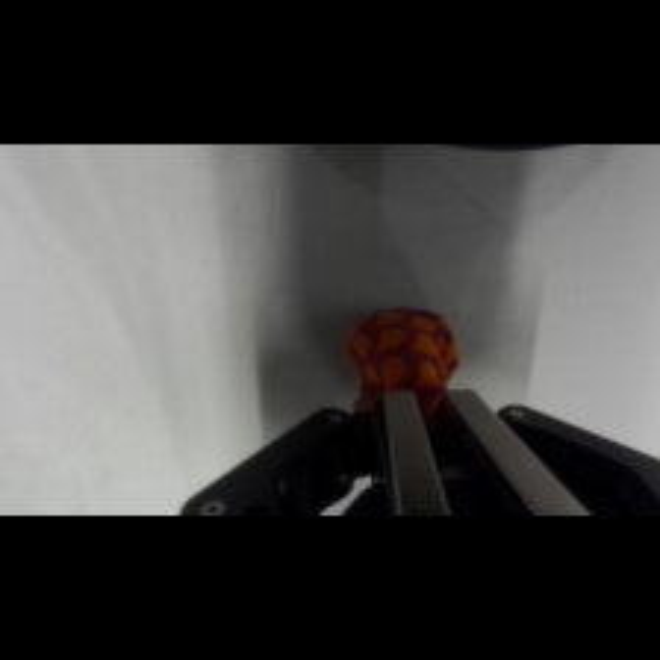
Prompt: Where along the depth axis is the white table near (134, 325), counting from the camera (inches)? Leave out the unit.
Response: 6.4

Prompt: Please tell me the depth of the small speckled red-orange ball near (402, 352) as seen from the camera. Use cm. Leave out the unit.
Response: 13.0

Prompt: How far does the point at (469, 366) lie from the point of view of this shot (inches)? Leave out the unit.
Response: 6.9

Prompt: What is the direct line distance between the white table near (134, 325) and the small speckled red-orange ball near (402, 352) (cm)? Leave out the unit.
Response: 12.2

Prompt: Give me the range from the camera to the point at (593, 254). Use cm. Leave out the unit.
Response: 16.2

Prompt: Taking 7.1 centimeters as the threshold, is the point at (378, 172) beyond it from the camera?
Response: yep

